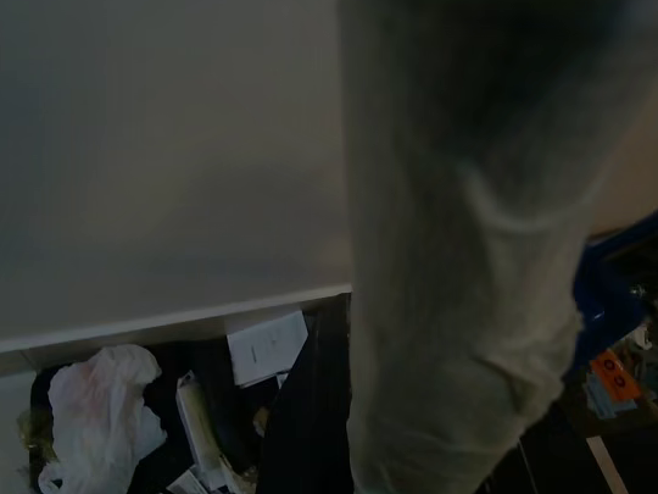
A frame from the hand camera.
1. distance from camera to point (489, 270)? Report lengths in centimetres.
Roughly 4.8cm
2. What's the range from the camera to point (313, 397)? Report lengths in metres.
Roughly 0.070m
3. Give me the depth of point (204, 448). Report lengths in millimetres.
Roughly 643mm
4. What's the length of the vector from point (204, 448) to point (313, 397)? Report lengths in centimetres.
Roughly 64.1cm
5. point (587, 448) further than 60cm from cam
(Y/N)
Y
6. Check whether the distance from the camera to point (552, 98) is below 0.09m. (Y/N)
Y
